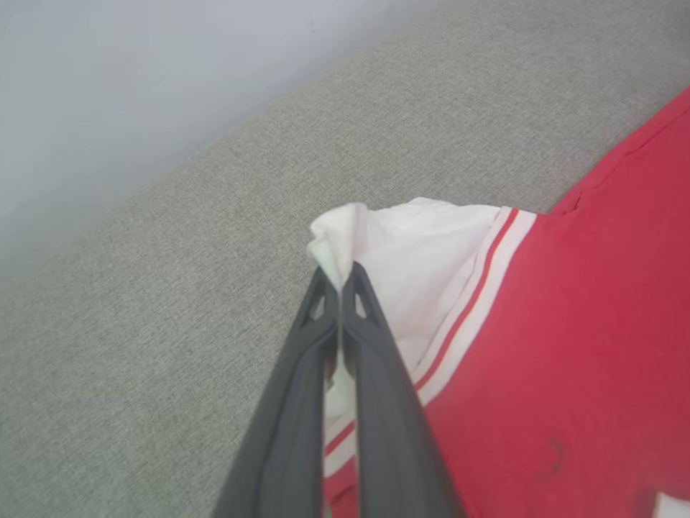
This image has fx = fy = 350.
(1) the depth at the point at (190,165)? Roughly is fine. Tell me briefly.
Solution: Roughly 26 centimetres.
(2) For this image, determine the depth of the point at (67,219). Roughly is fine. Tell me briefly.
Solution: That's 37 centimetres.
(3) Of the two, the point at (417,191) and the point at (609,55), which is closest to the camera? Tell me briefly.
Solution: The point at (417,191), I think.
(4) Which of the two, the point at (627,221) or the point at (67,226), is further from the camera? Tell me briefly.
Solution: The point at (67,226), by depth.
